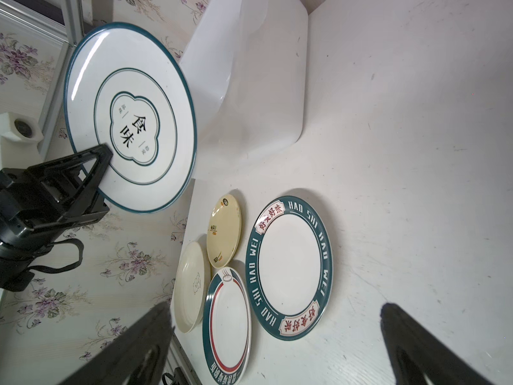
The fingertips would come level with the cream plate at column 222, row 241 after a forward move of 34 cm.
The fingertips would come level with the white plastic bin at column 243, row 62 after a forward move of 23 cm.
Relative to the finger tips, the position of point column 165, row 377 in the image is lower.
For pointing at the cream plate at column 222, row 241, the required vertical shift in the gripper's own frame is down.
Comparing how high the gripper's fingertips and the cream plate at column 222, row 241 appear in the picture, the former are lower.
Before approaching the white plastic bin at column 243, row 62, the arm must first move 4 cm to the left and 10 cm up.
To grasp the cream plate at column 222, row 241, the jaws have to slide left.
